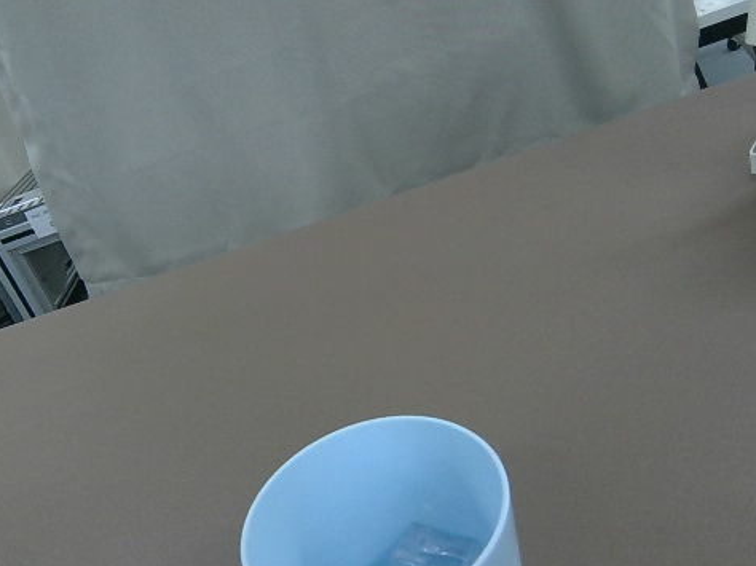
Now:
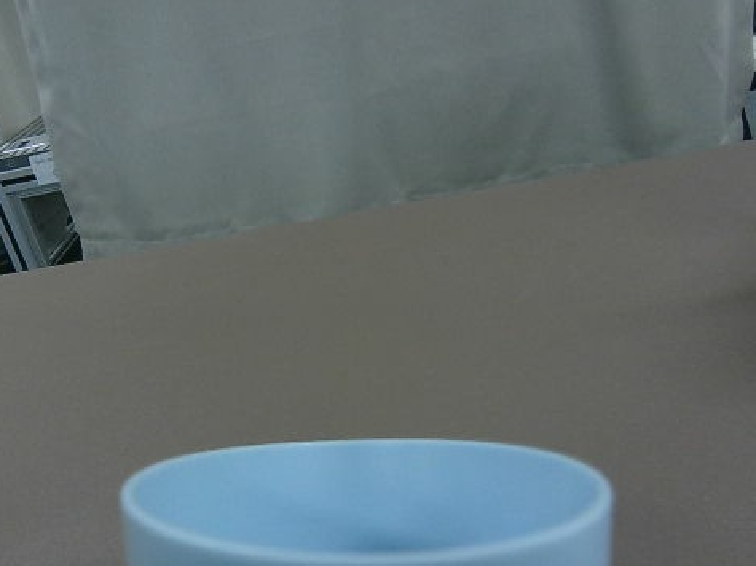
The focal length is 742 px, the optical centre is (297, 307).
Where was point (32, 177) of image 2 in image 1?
[31, 232]
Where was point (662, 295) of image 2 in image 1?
[646, 234]
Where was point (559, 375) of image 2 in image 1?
[565, 316]
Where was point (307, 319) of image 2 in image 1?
[327, 308]
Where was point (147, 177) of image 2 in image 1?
[141, 215]
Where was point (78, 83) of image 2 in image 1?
[63, 135]
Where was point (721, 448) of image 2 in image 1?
[718, 351]
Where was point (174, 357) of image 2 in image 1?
[212, 361]
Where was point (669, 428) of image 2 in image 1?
[669, 342]
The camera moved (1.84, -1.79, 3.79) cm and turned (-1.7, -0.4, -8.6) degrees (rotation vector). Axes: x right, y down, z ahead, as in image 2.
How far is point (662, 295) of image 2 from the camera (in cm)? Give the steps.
Same point in image 1: (646, 234)
Lens distortion: small
With the camera's turn undone = (646, 234) rotated by (1.7, 0.4, 8.6) degrees = (662, 265)
Shift in y = 265 - 295 = -30 px
Pixels from centre = 265 - 307 = -42 px
Depth = (focal length * move down - pixels from centre * move ahead) / shift = (742 * (-1.79) - (-42) * 3.79) / (-30) = (-1328.18 - (-159.18)) / (-30) = -1169 / (-30) = 39.0 cm
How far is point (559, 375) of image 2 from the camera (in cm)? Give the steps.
Same point in image 1: (565, 316)
Lens distortion: small
With the camera's turn undone = (565, 316) rotated by (1.7, 0.4, 8.6) degrees = (568, 334)
Shift in y = 334 - 375 = -41 px
Pixels from centre = 334 - 307 = 27 px
Depth = (focal length * move down - pixels from centre * move ahead) / shift = (742 * (-1.79) - 27 * 3.79) / (-41) = (-1328.18 - 102.33) / (-41) = -1430.51 / (-41) = 34.9 cm
